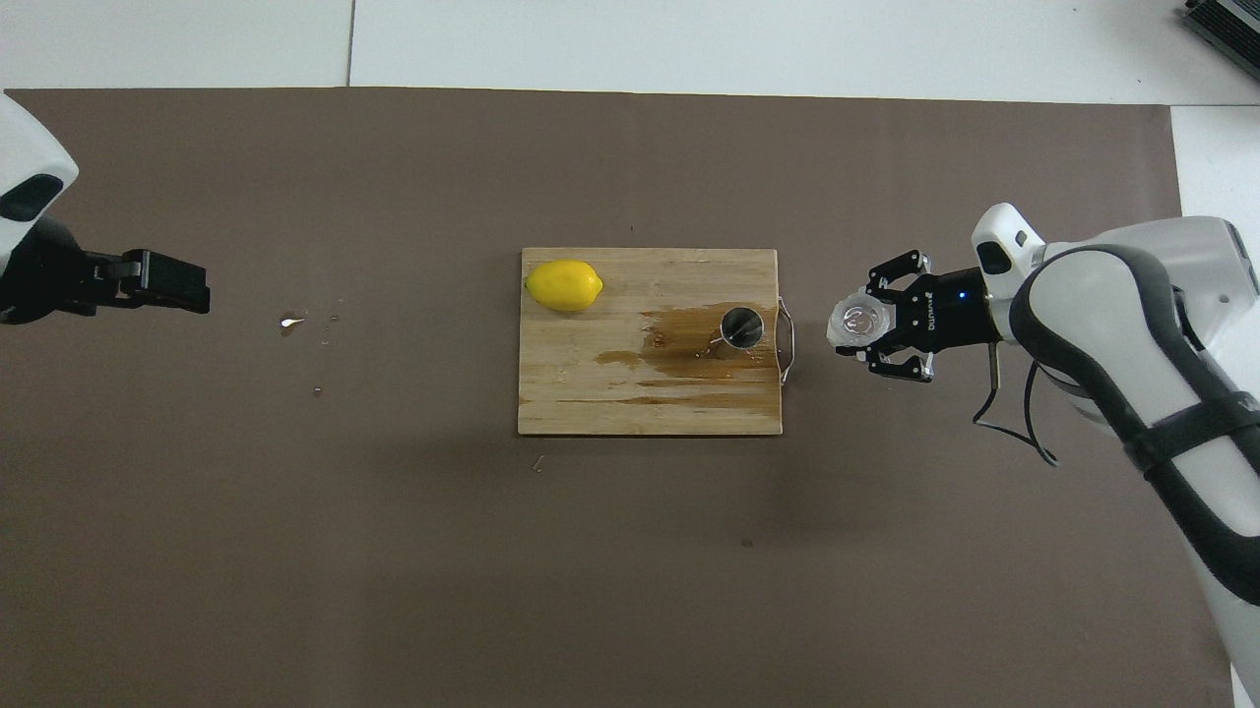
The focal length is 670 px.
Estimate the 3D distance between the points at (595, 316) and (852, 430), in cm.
36.3
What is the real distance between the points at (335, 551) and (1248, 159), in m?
1.322
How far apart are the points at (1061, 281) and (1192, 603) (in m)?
0.660
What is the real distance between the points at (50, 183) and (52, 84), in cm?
79.6
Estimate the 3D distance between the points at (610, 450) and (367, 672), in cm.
39.8
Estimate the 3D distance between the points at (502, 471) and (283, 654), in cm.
33.8
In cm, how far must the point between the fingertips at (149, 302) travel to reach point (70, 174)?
20.0
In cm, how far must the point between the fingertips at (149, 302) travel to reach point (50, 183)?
20.1
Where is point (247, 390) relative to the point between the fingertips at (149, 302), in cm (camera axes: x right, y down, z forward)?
-9.8, 8.9, 31.3
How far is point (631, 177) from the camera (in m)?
0.919
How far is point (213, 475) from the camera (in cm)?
85.0
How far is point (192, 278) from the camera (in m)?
0.482
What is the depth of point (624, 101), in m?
0.931
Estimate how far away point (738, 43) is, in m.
0.947
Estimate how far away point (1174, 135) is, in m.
0.930
